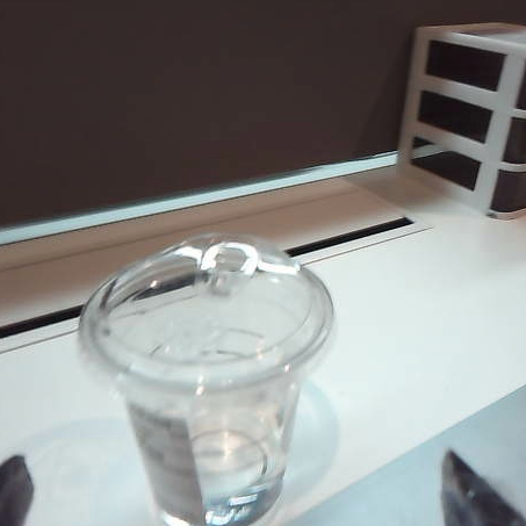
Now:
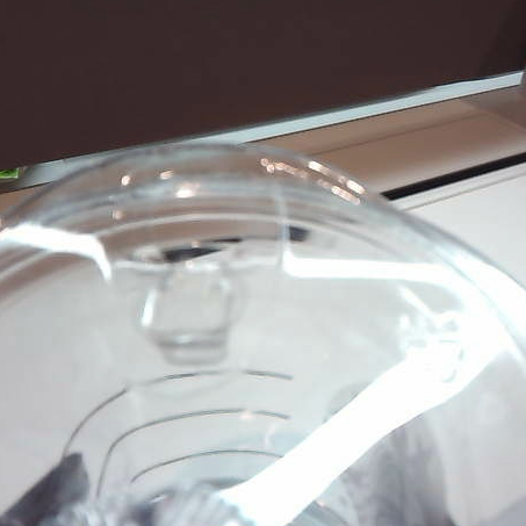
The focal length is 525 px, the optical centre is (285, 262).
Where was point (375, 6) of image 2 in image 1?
[247, 99]
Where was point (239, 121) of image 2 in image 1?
[126, 196]
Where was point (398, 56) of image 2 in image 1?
[276, 140]
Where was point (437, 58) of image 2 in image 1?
[313, 142]
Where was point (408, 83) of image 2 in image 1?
[289, 163]
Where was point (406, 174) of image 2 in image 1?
[275, 242]
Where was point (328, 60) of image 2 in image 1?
[207, 144]
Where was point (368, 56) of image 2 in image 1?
[246, 140]
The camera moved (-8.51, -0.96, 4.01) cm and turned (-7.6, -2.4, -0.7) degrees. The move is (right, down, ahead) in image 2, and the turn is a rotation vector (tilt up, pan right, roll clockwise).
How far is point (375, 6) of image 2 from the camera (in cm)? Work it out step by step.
Same point in image 1: (247, 99)
Lens distortion: small
Corrected for the turn = (247, 99) rotated by (7.6, 2.4, 0.7) degrees = (270, 19)
Shift in x = 270 − 375 = -105 px
Pixels from centre = 270 − 285 = -15 px
Depth = (focal length × move right − pixels from centre × move ahead) ÷ shift = (525 × (-8.51) − (-15) × 4.01) ÷ (-105) = (-4467.75 − (-60.15)) ÷ (-105) = -4407.6 ÷ (-105) = 42.0 cm
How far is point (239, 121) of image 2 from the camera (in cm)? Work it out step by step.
Same point in image 1: (126, 196)
Lens distortion: small
Corrected for the turn = (126, 196) rotated by (7.6, 2.4, 0.7) degrees = (147, 123)
Shift in x = 147 − 239 = -92 px
Pixels from centre = 147 − 285 = -138 px
Depth = (focal length × move right − pixels from centre × move ahead) ÷ shift = (525 × (-8.51) − (-138) × 4.01) ÷ (-92) = (-4467.75 − (-553.38)) ÷ (-92) = -3914.37 ÷ (-92) = 42.5 cm
